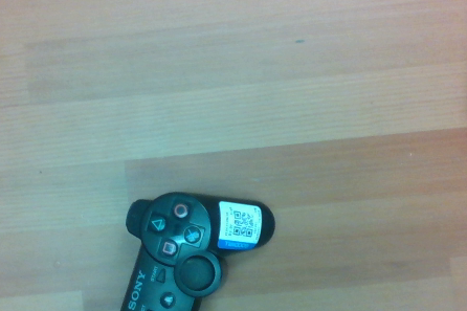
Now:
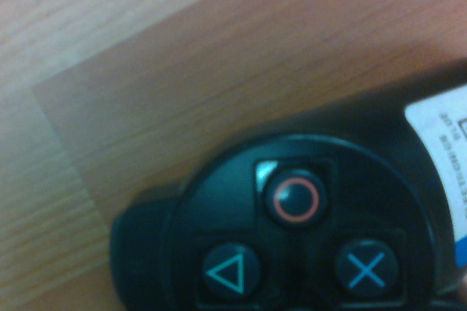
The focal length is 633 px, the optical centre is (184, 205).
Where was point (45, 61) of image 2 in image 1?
[131, 154]
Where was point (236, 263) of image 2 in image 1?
[160, 221]
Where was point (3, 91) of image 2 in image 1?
[115, 158]
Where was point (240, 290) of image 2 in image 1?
[158, 229]
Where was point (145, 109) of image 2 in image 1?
[155, 179]
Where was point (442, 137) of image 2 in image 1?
[226, 212]
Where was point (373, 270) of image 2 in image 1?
[192, 235]
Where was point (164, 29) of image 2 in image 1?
[170, 158]
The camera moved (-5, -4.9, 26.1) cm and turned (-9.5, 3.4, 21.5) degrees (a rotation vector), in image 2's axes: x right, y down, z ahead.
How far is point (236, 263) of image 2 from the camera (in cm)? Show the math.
Same point in image 1: (160, 221)
Lens distortion: small
Corrected for the turn = (160, 221) rotated by (9.5, -3.4, -21.5) degrees = (111, 133)
Parallax in y = 133 - 263 = -130 px
Pixels from centre = 133 - 205 = -72 px
Depth = (focal length * move down - pixels from centre * move ahead) / parallax = (633 * (-4.9) - (-72) * 26.1) / (-130) = (-3101.7 - (-1879.2)) / (-130) = -1222.5 / (-130) = 9.4 cm
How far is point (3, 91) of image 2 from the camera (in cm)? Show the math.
Same point in image 1: (115, 158)
Lens distortion: small
Corrected for the turn = (115, 158) rotated by (9.5, -3.4, -21.5) degrees = (43, 89)
Parallax in x = 43 - 3 = 40 px
Pixels from centre = 43 - 184 = -141 px
Depth = (focal length * move right - pixels from centre * move ahead) / parallax = (633 * (-5) - (-141) * 26.1) / 40 = (-3165 - (-3680.1)) / 40 = 515.1 / 40 = 12.9 cm
